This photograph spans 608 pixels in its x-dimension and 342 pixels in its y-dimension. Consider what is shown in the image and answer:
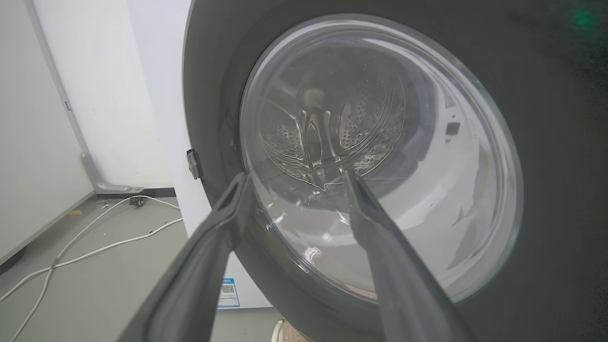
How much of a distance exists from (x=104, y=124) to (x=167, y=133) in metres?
0.829

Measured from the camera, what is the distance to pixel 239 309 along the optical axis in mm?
603

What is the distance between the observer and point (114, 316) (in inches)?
23.50

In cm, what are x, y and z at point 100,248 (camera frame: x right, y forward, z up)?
(-73.4, 82.2, -31.2)

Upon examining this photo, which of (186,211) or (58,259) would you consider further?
(58,259)

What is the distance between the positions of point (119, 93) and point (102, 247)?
1.922 ft

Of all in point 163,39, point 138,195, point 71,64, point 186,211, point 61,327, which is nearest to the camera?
point 163,39

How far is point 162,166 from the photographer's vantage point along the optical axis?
1033mm

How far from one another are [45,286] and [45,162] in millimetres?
447

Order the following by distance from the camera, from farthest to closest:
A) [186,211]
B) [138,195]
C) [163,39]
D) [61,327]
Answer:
[138,195]
[61,327]
[186,211]
[163,39]

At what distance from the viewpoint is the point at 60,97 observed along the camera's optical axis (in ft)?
2.878

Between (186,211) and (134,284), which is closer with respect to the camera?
(186,211)

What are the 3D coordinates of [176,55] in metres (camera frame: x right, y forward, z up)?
(-0.181, 0.334, 0.156)

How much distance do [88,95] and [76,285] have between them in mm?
696

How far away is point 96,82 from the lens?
2.865ft

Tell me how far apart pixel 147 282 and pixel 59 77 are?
85.4cm

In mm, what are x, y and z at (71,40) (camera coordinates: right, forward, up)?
(-838, 804, 447)

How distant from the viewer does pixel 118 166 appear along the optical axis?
3.376 ft

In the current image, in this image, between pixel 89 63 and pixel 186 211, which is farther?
pixel 89 63

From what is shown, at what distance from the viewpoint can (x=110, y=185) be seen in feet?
3.452

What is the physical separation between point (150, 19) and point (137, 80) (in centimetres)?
71.0

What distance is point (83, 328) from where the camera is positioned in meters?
0.564

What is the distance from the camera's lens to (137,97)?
2.962 feet
